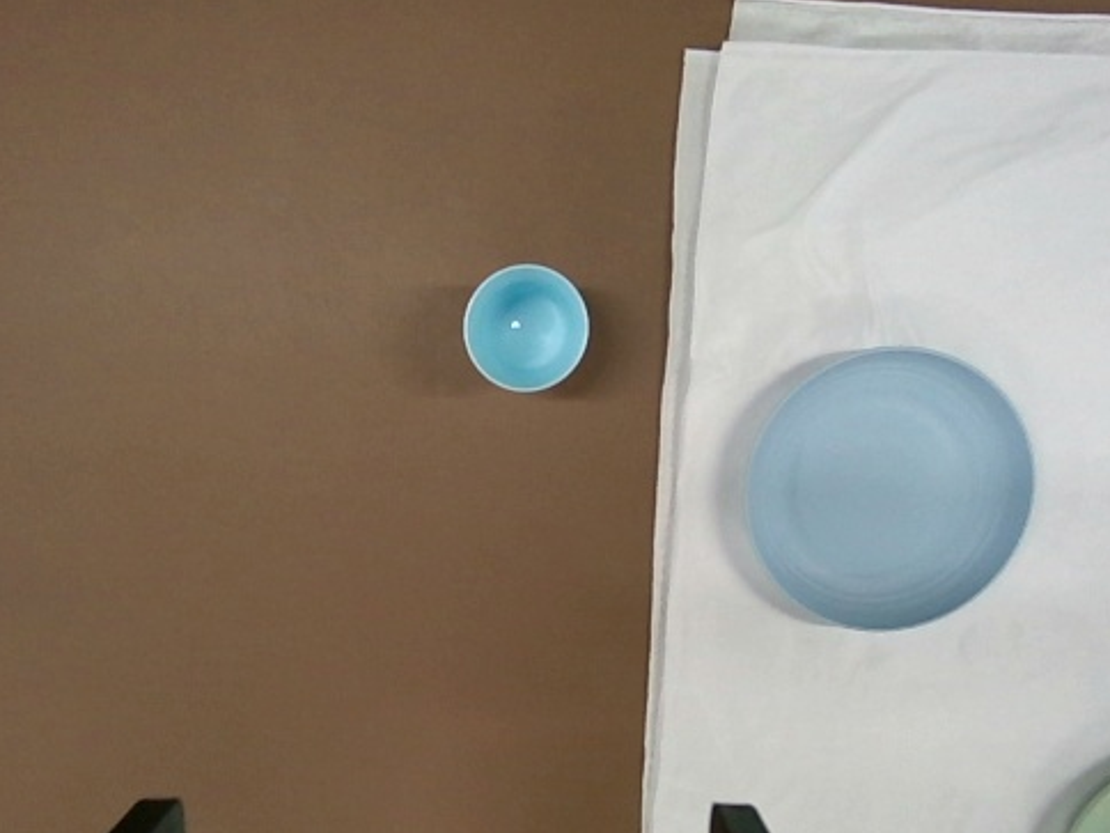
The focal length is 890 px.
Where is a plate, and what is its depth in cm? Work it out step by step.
Location: (890, 487)
Endpoints: (748, 489), (1033, 489)
Apparent size = 1033 - 748 = 285 px
Actual size ≈ 19.7 cm
Distance = focal length × actual size / apparent size = 890 × 19.7 / 285 = 61.5 cm
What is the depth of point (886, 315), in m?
0.610
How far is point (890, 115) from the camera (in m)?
0.590
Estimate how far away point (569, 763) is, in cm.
65.7
